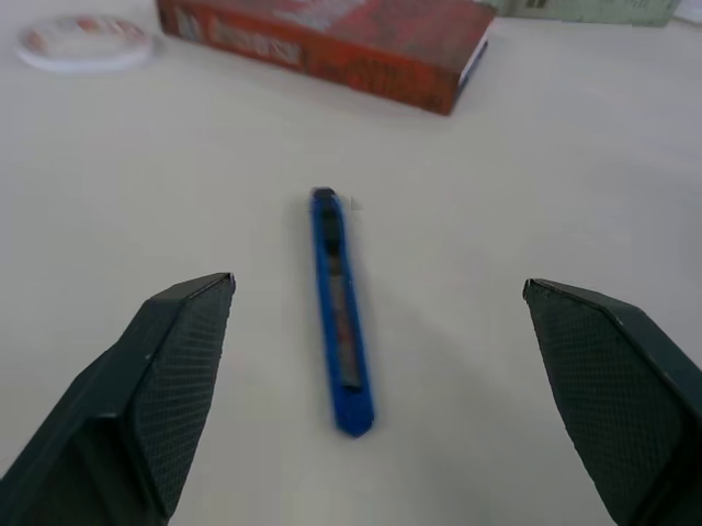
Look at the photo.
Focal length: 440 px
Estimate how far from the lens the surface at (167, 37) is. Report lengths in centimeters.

37.7

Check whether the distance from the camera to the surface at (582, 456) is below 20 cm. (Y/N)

Y

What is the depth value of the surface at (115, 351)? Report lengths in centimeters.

6.6

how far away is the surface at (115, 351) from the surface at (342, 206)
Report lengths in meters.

0.171

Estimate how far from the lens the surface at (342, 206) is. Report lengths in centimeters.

22.8

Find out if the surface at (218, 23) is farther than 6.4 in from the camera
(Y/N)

Y

